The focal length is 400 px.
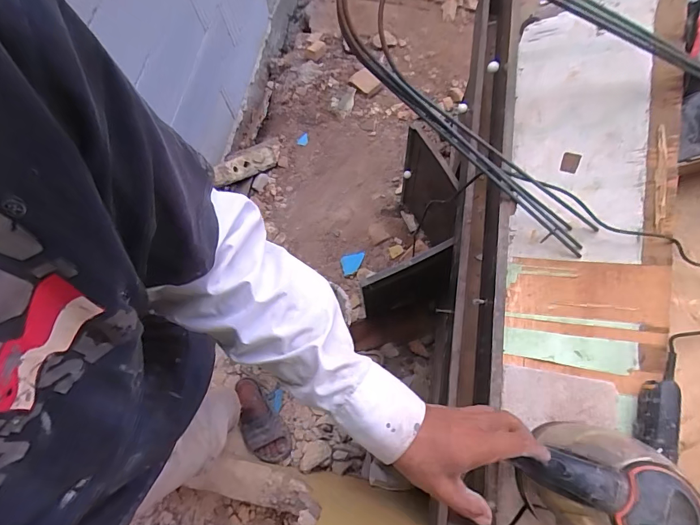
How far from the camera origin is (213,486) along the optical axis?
3.851 ft

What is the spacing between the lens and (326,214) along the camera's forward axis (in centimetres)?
162.3

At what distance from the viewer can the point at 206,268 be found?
1.044 feet

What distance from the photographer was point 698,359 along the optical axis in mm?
718

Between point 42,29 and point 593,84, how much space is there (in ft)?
2.93

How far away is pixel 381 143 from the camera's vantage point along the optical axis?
1745mm

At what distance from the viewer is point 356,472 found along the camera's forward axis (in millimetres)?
1325

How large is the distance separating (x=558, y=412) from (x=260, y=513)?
42.99 inches

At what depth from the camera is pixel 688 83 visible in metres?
0.76

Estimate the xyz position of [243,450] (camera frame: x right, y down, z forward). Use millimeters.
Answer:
(-337, 592, 1257)

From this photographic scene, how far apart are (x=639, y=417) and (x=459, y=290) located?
0.36 metres

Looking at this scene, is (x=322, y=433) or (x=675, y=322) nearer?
(x=675, y=322)

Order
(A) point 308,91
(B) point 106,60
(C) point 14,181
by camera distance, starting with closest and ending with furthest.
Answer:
(C) point 14,181
(B) point 106,60
(A) point 308,91

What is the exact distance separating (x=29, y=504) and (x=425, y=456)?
0.968ft

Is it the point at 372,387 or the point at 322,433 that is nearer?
the point at 372,387

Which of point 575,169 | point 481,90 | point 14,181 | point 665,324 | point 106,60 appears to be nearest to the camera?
point 14,181

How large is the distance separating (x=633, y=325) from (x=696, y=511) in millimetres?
399

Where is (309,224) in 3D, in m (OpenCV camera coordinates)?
(-0.163, -0.153, 1.623)

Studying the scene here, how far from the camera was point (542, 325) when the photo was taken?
758 millimetres

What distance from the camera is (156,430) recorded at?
1.344 feet

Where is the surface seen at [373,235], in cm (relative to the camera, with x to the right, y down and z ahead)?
(9.2, -10.4, 153.4)

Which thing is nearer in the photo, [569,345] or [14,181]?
[14,181]

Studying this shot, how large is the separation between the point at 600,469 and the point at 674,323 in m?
0.50
